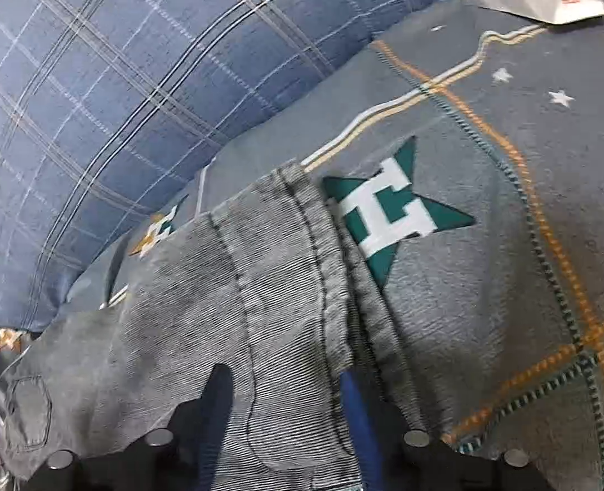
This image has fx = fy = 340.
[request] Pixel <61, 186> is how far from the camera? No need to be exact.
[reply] The depth is 15 in.
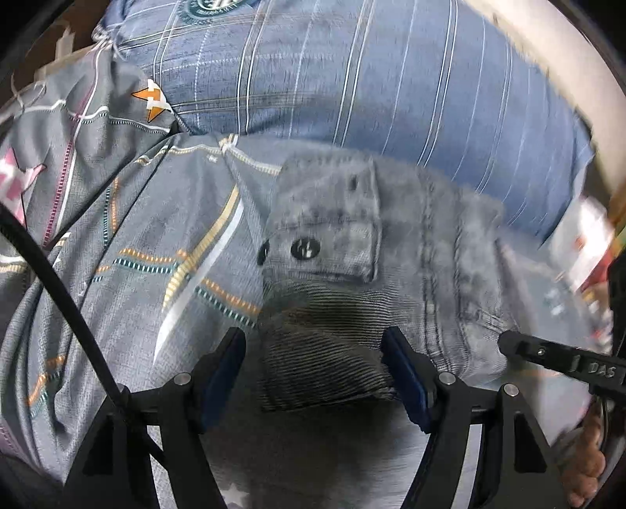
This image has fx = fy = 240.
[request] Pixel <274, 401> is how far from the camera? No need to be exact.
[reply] The depth is 4 in.
